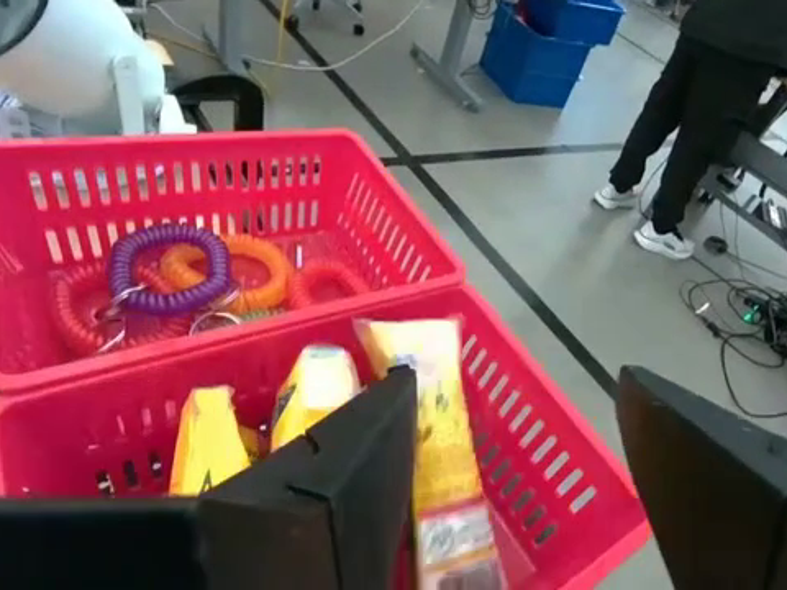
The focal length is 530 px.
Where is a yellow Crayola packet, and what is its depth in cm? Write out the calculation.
Location: (209, 448)
Opposite edges: (177, 441), (241, 441)
Span in pixels = 241 - 177 = 64 px
Physical span ≈ 1.7 cm
Depth = focal length · physical span / span in pixels = 530 · 1.7 / 64 = 14.1 cm
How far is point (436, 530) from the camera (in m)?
0.163
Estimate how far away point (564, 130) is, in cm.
301.3
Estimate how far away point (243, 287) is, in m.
0.233
